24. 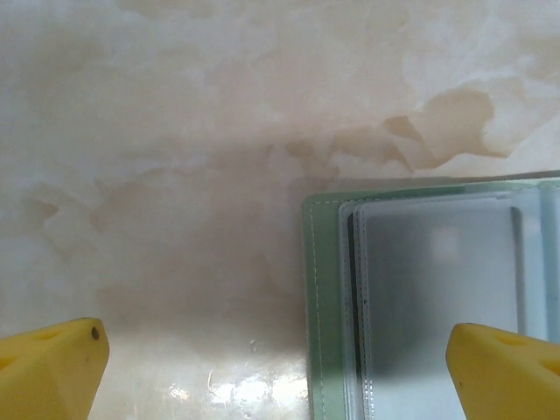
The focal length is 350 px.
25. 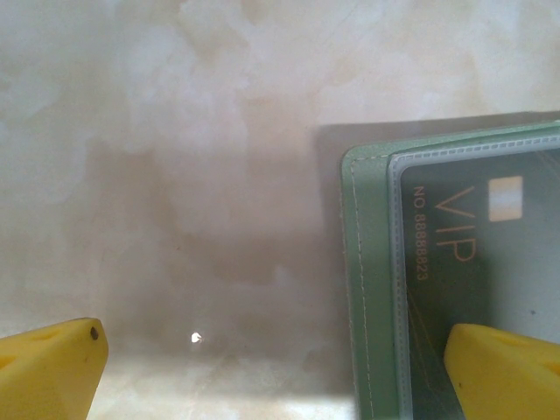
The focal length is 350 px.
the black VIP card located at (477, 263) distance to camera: 89 millimeters.
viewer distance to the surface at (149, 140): 98 millimeters.
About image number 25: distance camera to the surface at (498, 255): 88 millimeters.
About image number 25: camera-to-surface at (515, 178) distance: 86 millimeters.
